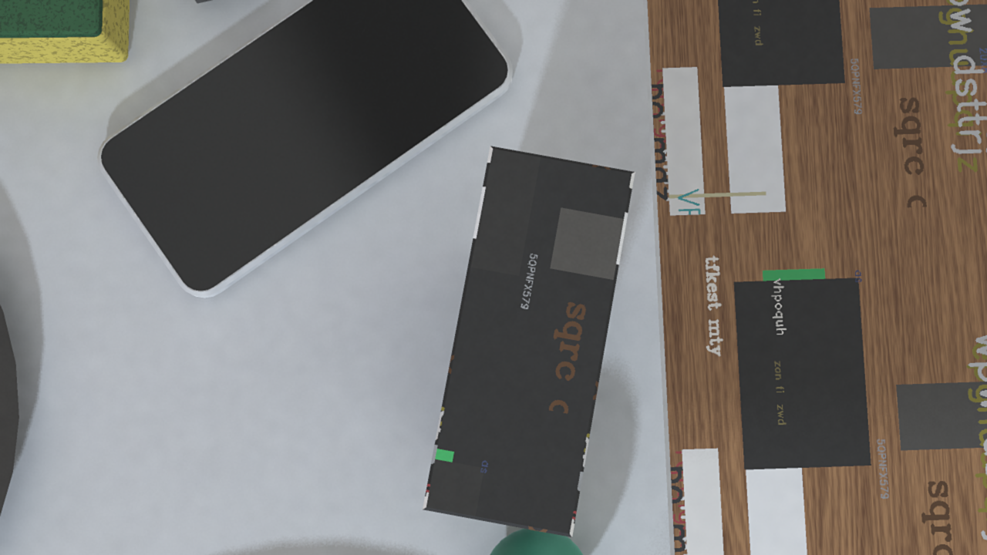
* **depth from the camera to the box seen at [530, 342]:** 28.7 cm
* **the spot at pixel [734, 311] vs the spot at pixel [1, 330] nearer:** the spot at pixel [1, 330]
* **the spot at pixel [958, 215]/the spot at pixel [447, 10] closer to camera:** the spot at pixel [447, 10]
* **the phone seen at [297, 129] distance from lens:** 46.6 cm
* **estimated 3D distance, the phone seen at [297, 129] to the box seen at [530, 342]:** 21.1 cm
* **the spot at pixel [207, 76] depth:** 46.8 cm
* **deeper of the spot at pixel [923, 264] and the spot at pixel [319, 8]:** the spot at pixel [923, 264]
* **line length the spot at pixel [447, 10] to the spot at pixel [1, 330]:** 21.1 cm
